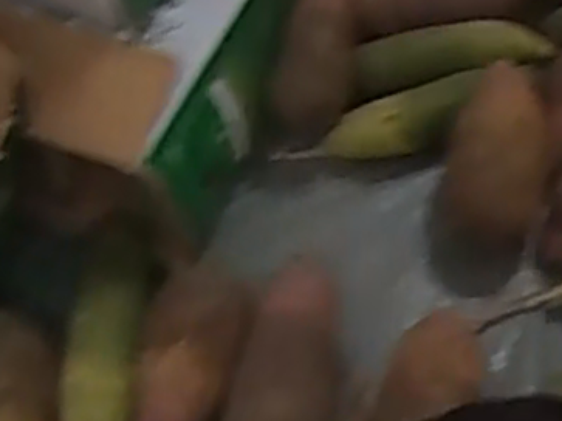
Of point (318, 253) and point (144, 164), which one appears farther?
point (318, 253)

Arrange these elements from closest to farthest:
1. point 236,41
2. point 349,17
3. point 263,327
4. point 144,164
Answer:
point 263,327 → point 144,164 → point 236,41 → point 349,17

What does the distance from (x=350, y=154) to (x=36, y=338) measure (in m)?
0.305

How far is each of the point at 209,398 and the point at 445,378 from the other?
0.165 meters

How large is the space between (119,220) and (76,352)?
0.563 feet

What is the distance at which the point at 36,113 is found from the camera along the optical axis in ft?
2.409

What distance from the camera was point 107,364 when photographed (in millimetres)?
737

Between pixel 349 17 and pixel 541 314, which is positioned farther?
pixel 349 17

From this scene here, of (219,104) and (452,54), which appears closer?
(219,104)

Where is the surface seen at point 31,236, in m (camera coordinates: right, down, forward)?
(-0.226, 0.023, 0.934)

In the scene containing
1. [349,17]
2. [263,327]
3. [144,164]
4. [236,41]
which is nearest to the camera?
[263,327]

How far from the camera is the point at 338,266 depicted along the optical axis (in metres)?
0.807

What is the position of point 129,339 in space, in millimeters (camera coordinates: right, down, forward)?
(-113, 96, 763)

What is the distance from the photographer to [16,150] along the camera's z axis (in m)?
0.852

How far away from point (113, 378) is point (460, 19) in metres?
0.461

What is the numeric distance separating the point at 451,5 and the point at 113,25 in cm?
33.7

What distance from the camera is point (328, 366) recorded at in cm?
67.3

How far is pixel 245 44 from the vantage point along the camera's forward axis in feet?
2.675

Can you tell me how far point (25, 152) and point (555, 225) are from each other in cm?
44.1

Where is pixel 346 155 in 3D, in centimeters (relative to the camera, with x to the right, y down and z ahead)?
(5.7, -4.8, 87.3)

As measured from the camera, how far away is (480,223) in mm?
788

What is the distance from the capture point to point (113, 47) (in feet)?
2.475

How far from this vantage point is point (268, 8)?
32.72 inches
